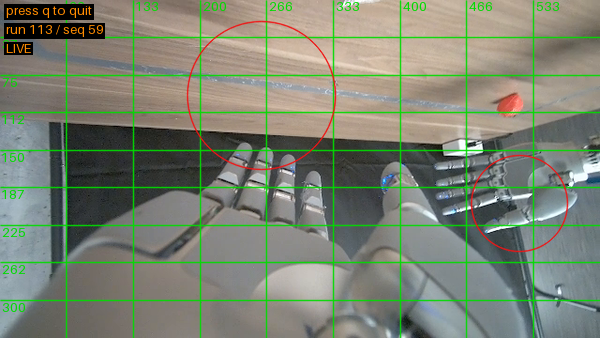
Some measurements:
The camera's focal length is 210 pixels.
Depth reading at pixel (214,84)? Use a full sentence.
Pixel (214,84) sits 36.4 cm from the camera.
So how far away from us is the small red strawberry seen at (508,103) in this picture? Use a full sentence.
Measured from the camera, the small red strawberry seen at (508,103) is 48.1 cm away.
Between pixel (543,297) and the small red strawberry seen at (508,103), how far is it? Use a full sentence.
The Euclidean distance from the small red strawberry seen at (508,103) to pixel (543,297) measures 144.7 cm.
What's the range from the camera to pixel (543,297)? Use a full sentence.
In camera coordinates, pixel (543,297) has a depth of 122.8 cm.
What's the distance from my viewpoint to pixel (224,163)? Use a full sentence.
The camera is separated from pixel (224,163) by 59.1 cm.
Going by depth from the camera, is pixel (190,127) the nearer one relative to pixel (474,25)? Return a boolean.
false
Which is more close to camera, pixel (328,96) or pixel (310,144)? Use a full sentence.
Out of pixel (328,96) and pixel (310,144), closest to the camera is pixel (328,96).
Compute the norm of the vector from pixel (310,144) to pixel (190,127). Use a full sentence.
As the crow flies, pixel (310,144) to pixel (190,127) is 35.6 cm.
